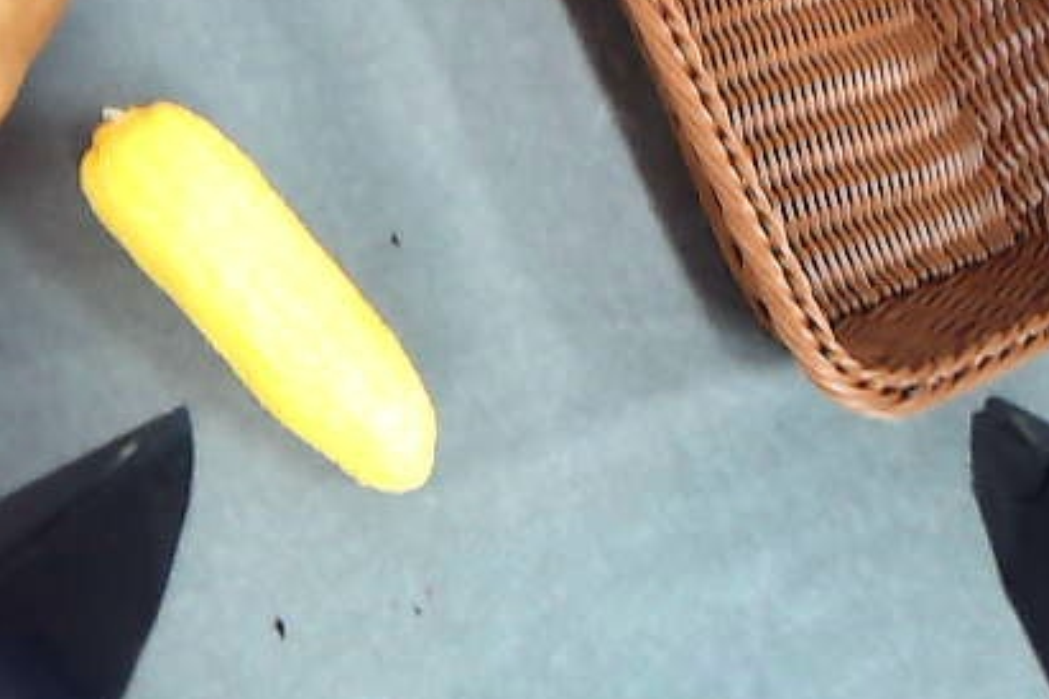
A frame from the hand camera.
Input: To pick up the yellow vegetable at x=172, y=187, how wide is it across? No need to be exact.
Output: 0.04 m
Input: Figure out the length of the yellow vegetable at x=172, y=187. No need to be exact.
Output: 0.13 m
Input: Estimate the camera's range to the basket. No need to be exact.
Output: 0.47 m
